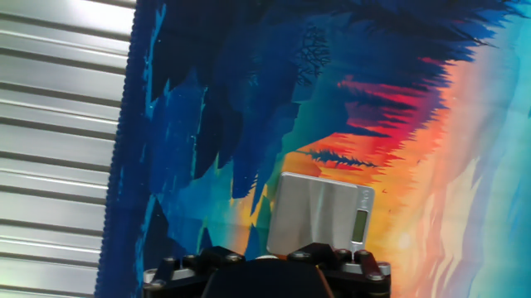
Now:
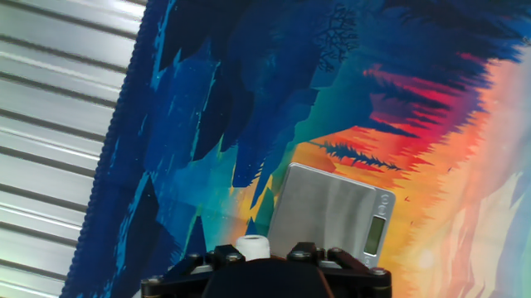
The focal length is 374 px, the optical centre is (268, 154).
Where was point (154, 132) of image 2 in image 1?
[155, 158]
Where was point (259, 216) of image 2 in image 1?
[259, 221]
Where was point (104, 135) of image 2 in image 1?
[108, 165]
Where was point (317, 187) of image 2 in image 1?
[307, 191]
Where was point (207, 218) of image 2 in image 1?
[212, 229]
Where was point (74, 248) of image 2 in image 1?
[95, 270]
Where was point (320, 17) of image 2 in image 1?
[295, 37]
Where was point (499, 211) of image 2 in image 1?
[462, 192]
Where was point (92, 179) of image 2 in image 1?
[103, 206]
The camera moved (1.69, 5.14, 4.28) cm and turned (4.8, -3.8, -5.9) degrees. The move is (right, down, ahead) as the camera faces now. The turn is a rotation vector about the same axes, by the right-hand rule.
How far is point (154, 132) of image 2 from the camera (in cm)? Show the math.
In image 1: (155, 158)
Lens distortion: small
Corrected for the turn = (155, 158) rotated by (-4.8, 3.8, 5.9) degrees = (180, 179)
Parallax in y = 179 - 132 = 47 px
Pixels from centre = 179 - 154 = 25 px
Depth = (focal length * move down - pixels from centre * move ahead) / parallax = (374 * 5.14 - 25 * 4.28) / 47 = (1922.36 - 107) / 47 = 1815.36 / 47 = 38.6 cm
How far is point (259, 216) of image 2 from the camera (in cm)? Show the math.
In image 1: (259, 221)
Lens distortion: small
Corrected for the turn = (259, 221) rotated by (-4.8, 3.8, 5.9) degrees = (275, 254)
Parallax in y = 254 - 216 = 38 px
Pixels from centre = 254 - 154 = 100 px
Depth = (focal length * move down - pixels from centre * move ahead) / parallax = (374 * 5.14 - 100 * 4.28) / 38 = (1922.36 - 428) / 38 = 1494.36 / 38 = 39.3 cm
